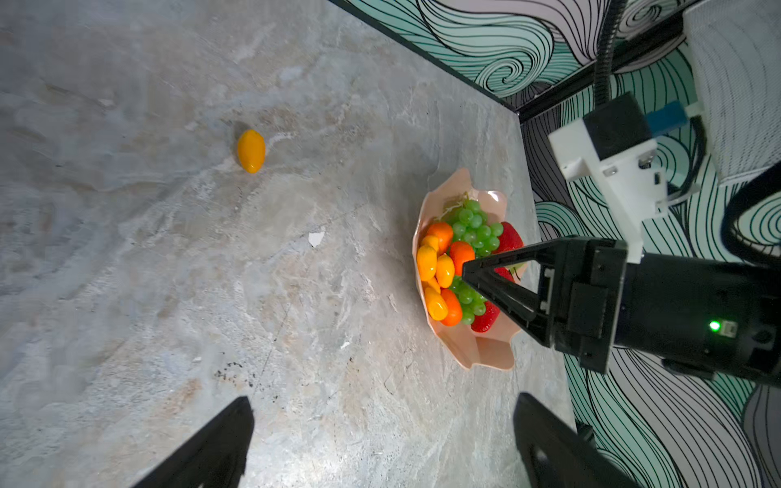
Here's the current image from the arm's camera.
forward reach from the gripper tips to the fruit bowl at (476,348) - 7.8 in
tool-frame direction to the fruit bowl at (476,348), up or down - Down
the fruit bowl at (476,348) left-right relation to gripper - Right
